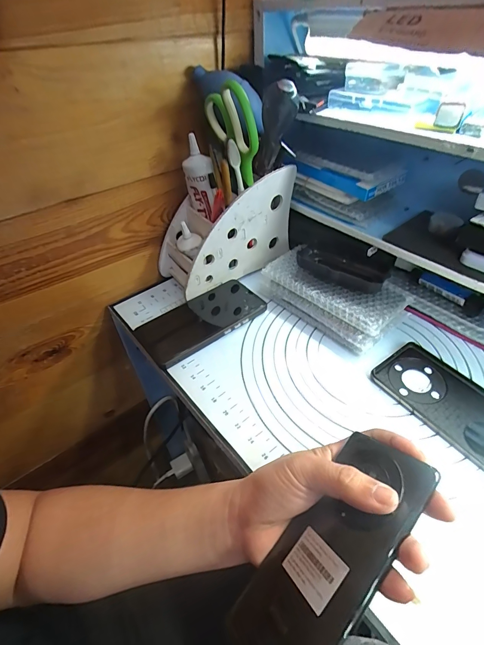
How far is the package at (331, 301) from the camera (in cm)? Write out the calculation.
Endpoints: (278, 257), (388, 329)
Actual size: about 16.9 cm
Size in pixels = sqrt((388 - 278)^2 + (329 - 257)^2) = 131 px
Focal length: about 330 px
Depth = focal length * actual size / size in pixels = 330 * 16.9 / 131 = 42.6 cm
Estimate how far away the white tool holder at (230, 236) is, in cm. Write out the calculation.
Endpoints: (159, 261), (290, 204)
Actual size: about 19.7 cm
Size in pixels = sqrt((290 - 159)^2 + (261 - 204)^2) = 143 px
Depth = focal length * actual size / size in pixels = 330 * 19.7 / 143 = 45.5 cm
